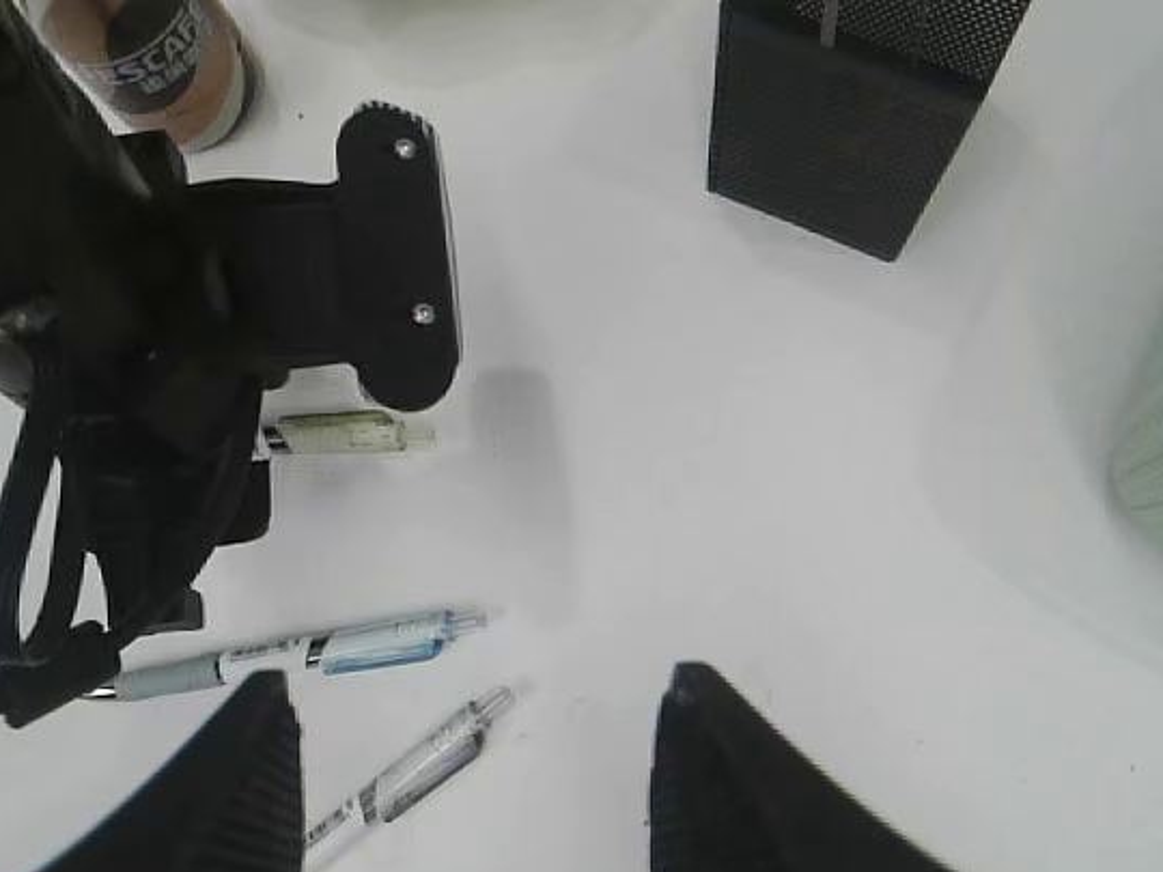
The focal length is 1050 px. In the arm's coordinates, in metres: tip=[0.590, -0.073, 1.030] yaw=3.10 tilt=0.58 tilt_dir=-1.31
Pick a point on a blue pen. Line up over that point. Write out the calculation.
Blue pen: pixel (326, 644)
Going straight down, the gripper lands at: (593, 635)
Error right in the picture ≈ -0.094 m
Error up in the picture ≈ -0.003 m
Picture right, in the arm's axes = (cos(yaw), sin(yaw)) = (cos(3.10), sin(3.10)) = (-0.999, 0.042)
Picture up, in the arm's axes = (-sin(yaw), cos(yaw)) = (-0.042, -0.999)
Move = error right * picture right + error up * picture up = -0.094 * (-0.999, 0.042) + (-0.003) * (-0.042, -0.999) = (0.094, -0.001) m
New position = tip + move = (0.590, -0.073) + (0.094, -0.001) = (0.684, -0.074) m
Distance to move = sqrt(0.094^2 + (-0.001)^2) = 0.094 m
Lined up before the move (within 0.02 m)? 0.094 >= 0.02, so no
